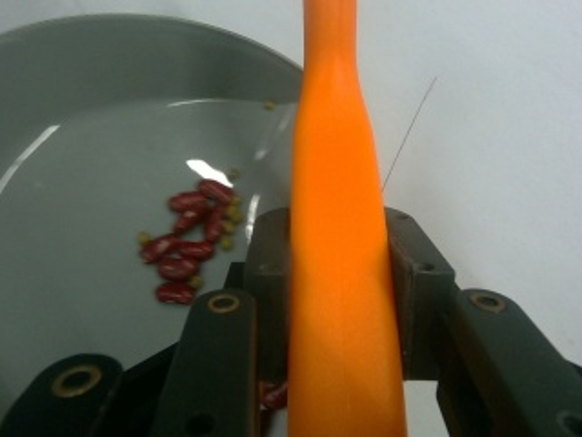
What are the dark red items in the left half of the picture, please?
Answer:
Red beans
I wonder if the surface at (308, 286) is further away from the camera than the pan near (48, 237). Return a boolean.
Answer:
False
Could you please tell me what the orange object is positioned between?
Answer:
The two gripper jaws
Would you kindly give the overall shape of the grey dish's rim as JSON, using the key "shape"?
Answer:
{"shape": "round"}
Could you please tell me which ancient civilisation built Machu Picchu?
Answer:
Machu Picchu was built by the Inca civilisation in the 15th century.
